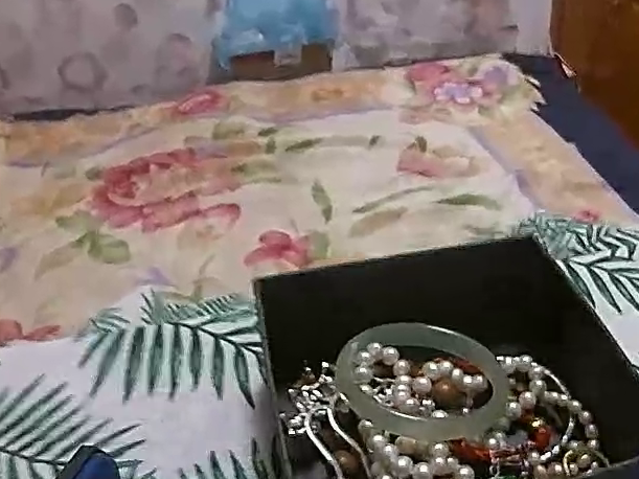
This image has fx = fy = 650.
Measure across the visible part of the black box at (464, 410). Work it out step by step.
Physical size ≈ 13.8 cm
Edge pixels: (283, 447), (635, 376)
Apparent size = √((635 − 283)² + (447 − 376)²) = 359 px
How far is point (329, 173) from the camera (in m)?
1.058
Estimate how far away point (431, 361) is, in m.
0.283
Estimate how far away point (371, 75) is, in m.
1.381
